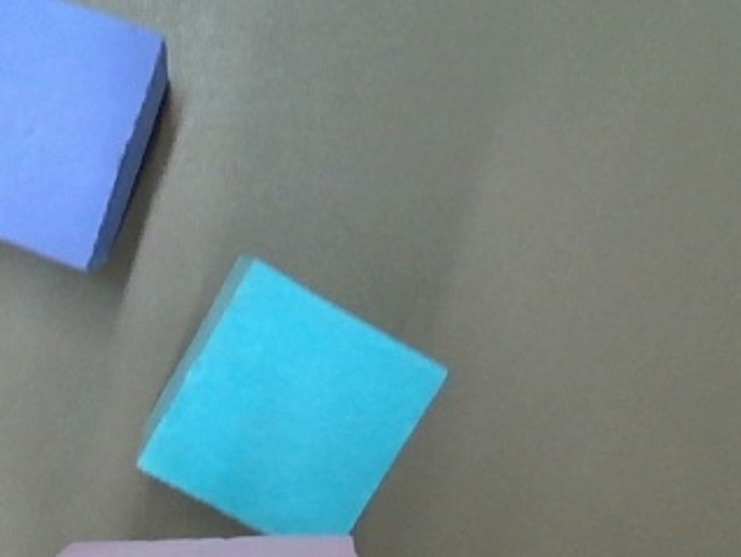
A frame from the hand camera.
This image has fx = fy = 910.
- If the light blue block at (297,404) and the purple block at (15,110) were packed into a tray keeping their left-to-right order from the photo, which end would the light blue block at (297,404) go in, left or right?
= right
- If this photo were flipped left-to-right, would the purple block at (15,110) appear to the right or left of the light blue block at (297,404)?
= right
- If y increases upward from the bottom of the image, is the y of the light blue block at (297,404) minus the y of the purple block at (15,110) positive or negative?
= negative
